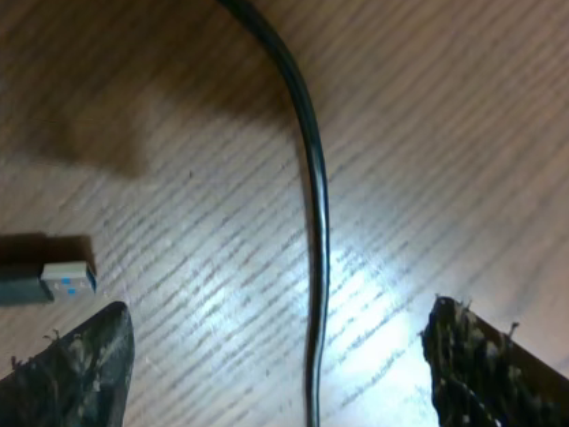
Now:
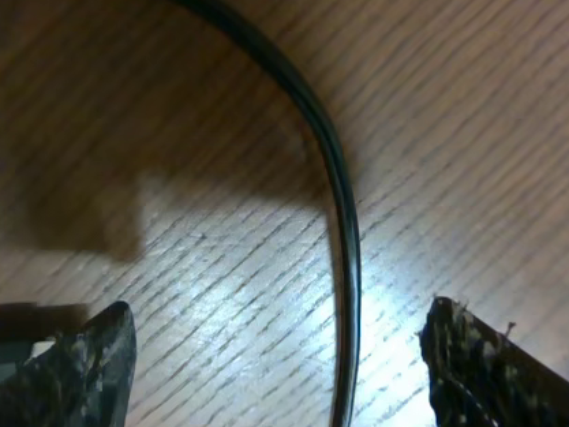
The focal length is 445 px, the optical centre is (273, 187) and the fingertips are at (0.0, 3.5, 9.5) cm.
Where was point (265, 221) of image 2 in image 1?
[245, 162]
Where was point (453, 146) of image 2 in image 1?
[411, 97]
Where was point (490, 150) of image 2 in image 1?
[443, 102]
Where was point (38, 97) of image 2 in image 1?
[48, 47]
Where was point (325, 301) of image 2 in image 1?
[299, 238]
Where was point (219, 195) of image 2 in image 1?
[205, 136]
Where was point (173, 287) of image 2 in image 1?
[165, 221]
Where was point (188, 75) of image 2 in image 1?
[178, 29]
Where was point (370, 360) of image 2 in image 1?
[340, 293]
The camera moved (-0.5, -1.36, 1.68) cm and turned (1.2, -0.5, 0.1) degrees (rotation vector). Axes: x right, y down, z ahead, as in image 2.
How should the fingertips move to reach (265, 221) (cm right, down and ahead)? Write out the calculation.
Match in image 1: (245, 162)
Lens distortion: small
Without the rotation = (245, 162) rotated by (-1.2, 0.5, -0.1) degrees = (249, 171)
Parallax in y = 171 − 221 = -50 px
Pixels from centre = 171 − 187 = -16 px
Depth = (focal length × move down − pixels from centre × move ahead) / parallax = (445 × (-1.36) − (-16) × 1.68) / (-50) = (-605.2 − (-26.88)) / (-50) = -578.32 / (-50) = 11.6 cm
Right of the camera = (x − centre x) × depth / focal length = (265 − 273) × 11.6 / 445 = -0.2 cm
Down from the camera = (y − centre y) × depth / focal length = (221 − 187) × 11.6 / 445 = 0.9 cm
Offset = (right, down, depth) − fingertips = (-0.2, 0.9, 11.6) − (0.0, 3.5, 9.5) = (-0.2, -2.6, 2.1) cm
Would closing now pinch that exact spot? no
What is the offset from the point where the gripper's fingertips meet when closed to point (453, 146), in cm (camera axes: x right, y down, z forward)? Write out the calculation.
Match in image 1: (411, 97)
Lens distortion: small
Without the rotation = (411, 97) rotated by (-1.2, 0.5, -0.1) degrees = (415, 106)
Parallax in y = 106 − 146 = -40 px
Pixels from centre = 106 − 187 = -81 px
Depth = (focal length × move down − pixels from centre × move ahead) / parallax = (445 × (-1.36) − (-81) × 1.68) / (-40) = (-605.2 − (-136.08)) / (-40) = -469.12 / (-40) = 11.7 cm
Right of the camera = (x − centre x) × depth / focal length = (453 − 273) × 11.7 / 445 = 4.7 cm
Down from the camera = (y − centre y) × depth / focal length = (146 − 187) × 11.7 / 445 = -1.1 cm
Offset = (right, down, depth) − fingertips = (4.7, -1.1, 11.7) − (0.0, 3.5, 9.5) = (4.7, -4.6, 2.2) cm
Would closing now pinch that exact spot? no
